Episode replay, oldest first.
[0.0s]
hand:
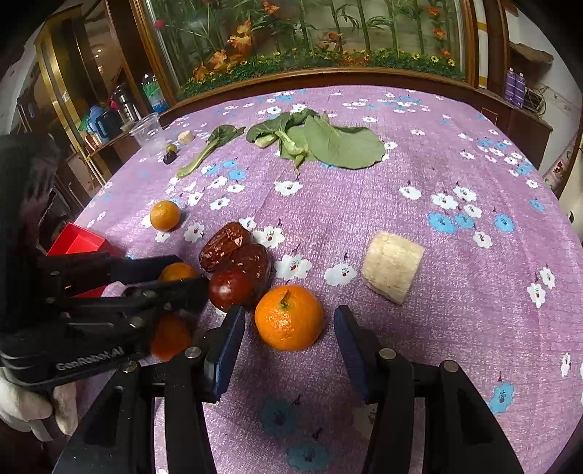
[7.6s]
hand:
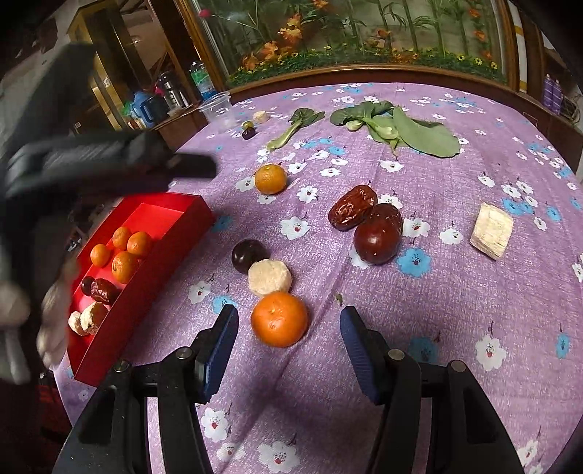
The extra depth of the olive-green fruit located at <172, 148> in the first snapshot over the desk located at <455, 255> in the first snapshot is 8.4 inches.
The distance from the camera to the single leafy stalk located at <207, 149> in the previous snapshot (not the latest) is 12.0 inches.
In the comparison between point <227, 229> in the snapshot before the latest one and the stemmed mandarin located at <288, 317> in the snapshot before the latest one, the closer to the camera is the stemmed mandarin located at <288, 317> in the snapshot before the latest one.
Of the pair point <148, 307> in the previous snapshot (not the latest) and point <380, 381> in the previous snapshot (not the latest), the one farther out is point <148, 307> in the previous snapshot (not the latest).
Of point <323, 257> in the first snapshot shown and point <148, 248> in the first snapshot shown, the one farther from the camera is point <148, 248> in the first snapshot shown.
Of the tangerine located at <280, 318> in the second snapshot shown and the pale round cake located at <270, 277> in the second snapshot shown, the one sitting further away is the pale round cake.
